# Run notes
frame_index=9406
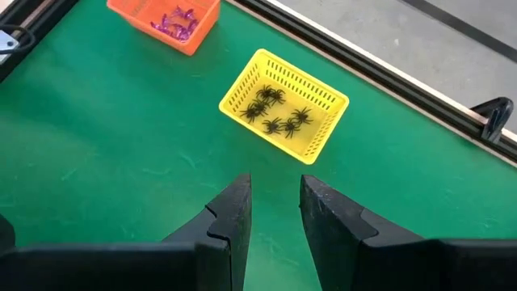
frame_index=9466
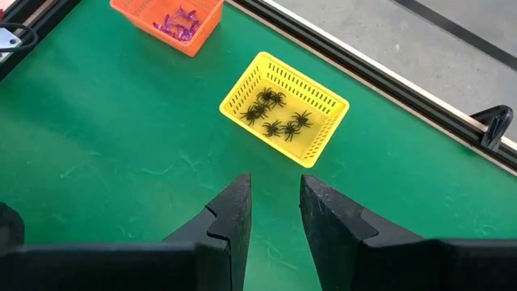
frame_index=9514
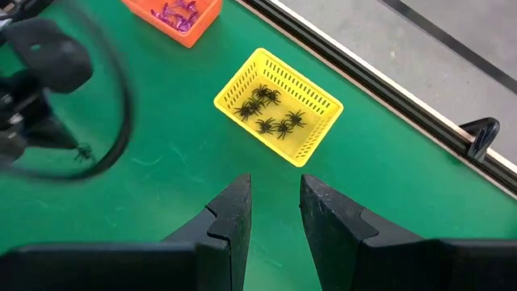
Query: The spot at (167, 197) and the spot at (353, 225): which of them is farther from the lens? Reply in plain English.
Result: Looks like the spot at (167, 197).
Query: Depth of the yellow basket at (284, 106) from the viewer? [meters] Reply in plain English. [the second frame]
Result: Looks like 0.425 meters.
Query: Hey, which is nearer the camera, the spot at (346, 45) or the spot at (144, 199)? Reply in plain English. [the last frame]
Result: Should be the spot at (144, 199).
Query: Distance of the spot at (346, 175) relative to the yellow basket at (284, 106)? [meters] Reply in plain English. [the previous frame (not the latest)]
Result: That's roughly 0.144 meters.
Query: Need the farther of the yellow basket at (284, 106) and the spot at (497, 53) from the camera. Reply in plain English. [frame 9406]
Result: The spot at (497, 53) is the farther one.
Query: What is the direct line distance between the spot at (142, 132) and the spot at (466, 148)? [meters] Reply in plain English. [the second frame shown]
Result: Looks like 0.519 meters.
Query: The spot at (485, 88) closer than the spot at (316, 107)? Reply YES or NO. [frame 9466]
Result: NO
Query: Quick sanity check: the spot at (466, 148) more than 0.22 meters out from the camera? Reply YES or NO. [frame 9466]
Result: YES
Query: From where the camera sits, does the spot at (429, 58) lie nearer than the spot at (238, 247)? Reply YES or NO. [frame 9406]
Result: NO
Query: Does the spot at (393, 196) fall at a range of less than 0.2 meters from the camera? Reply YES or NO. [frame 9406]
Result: NO
